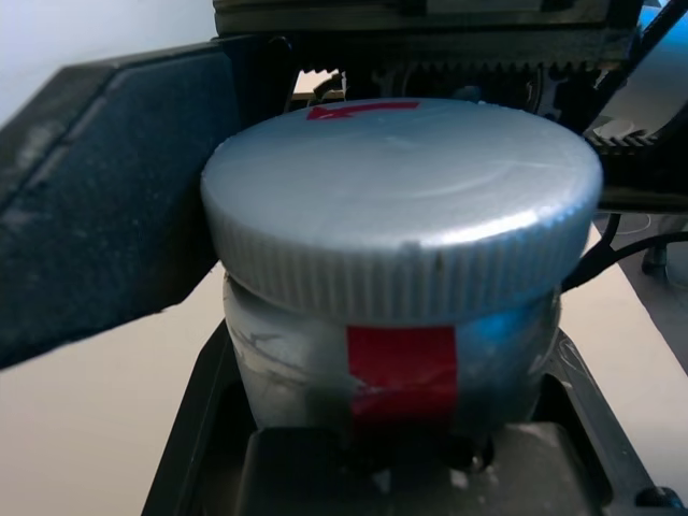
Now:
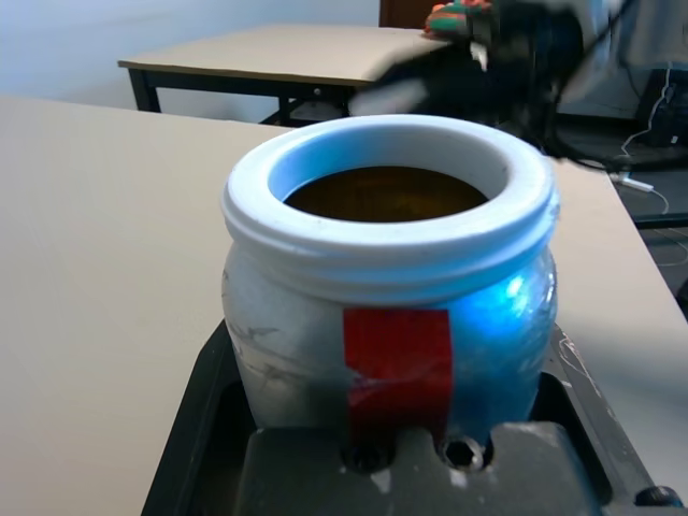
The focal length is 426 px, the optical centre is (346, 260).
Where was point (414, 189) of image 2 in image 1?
moved
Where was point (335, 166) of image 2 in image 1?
moved
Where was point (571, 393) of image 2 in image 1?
on the gripper
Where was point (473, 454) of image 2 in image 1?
on the gripper
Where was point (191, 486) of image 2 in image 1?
on the gripper
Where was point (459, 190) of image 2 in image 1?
moved
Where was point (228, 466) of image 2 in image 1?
on the gripper
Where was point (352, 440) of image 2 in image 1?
on the gripper
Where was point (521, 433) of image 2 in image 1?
on the gripper
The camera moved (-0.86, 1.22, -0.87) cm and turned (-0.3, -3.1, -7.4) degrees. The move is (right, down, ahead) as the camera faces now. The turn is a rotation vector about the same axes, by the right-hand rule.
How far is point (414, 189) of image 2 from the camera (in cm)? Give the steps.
Match in image 1: it moved, so can't triangulate
Depth by eye ≈ 9.1 cm
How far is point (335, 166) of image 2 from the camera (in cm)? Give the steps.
Match in image 1: it moved, so can't triangulate
Depth by eye ≈ 9.0 cm
